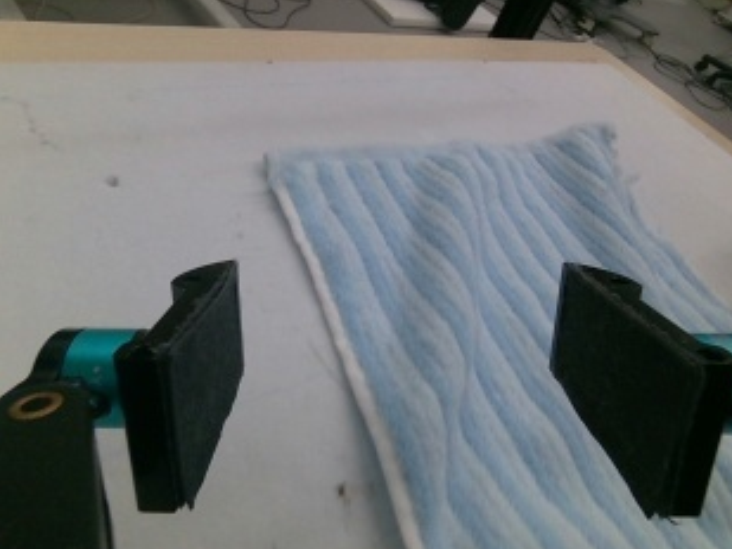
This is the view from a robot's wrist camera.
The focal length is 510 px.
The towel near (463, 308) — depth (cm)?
Around 23.1 cm.
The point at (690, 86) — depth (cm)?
Around 277.5 cm.
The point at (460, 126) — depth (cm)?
Around 34.9 cm.
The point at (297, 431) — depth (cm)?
Around 16.7 cm.
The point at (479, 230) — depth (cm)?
Around 27.5 cm.
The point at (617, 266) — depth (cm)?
Around 30.1 cm.
